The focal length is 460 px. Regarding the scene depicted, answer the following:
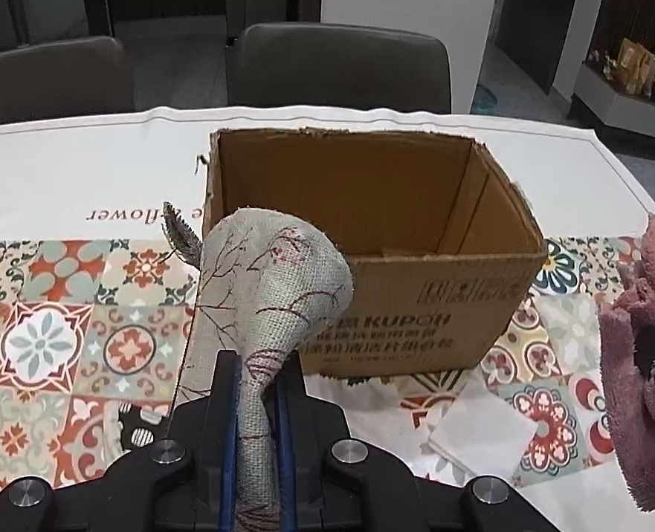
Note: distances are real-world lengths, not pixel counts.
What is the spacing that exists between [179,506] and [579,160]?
2.701 ft

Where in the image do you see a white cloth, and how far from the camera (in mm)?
(481,438), 358 mm

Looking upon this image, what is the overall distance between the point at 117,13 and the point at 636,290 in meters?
3.739

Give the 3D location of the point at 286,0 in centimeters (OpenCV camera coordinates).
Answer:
(-11.4, -92.6, 140.4)

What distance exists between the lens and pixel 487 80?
276.1 cm

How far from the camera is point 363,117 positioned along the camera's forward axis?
2.307ft

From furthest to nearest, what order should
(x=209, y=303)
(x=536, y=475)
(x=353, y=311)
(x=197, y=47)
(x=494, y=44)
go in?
(x=494, y=44), (x=197, y=47), (x=536, y=475), (x=353, y=311), (x=209, y=303)

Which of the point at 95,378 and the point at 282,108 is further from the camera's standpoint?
the point at 282,108

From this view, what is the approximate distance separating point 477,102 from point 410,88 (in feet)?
4.276

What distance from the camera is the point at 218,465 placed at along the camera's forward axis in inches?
2.88

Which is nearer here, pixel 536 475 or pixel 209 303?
pixel 209 303

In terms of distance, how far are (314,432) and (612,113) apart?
2693 mm

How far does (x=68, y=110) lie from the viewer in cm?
66.1

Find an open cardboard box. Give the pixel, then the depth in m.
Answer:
(410, 307), 0.313 m

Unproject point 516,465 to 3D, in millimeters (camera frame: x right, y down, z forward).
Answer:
(167, 169, 343)

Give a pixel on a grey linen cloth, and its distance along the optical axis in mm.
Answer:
(273, 284), 112 mm

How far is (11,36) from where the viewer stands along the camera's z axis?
1.262 m

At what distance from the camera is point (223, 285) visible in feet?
0.430

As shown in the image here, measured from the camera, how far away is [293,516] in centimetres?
6.7

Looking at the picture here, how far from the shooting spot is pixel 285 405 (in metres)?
0.094
